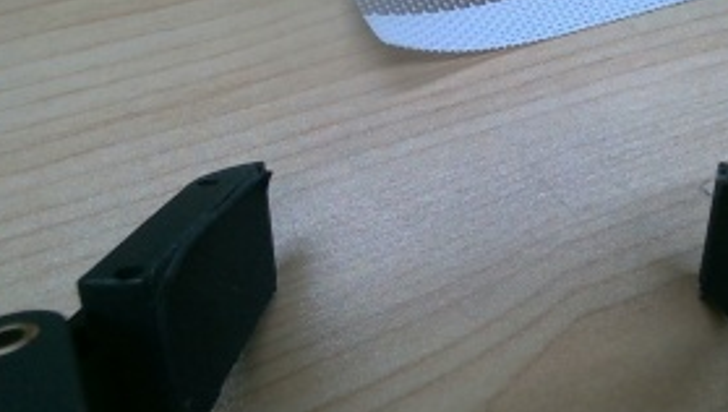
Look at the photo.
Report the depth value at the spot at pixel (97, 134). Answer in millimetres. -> About 125 millimetres.
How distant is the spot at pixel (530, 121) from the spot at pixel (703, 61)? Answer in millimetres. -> About 43 millimetres.
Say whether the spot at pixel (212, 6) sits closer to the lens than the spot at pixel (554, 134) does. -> No.
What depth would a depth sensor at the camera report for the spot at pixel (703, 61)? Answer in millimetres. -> About 117 millimetres.
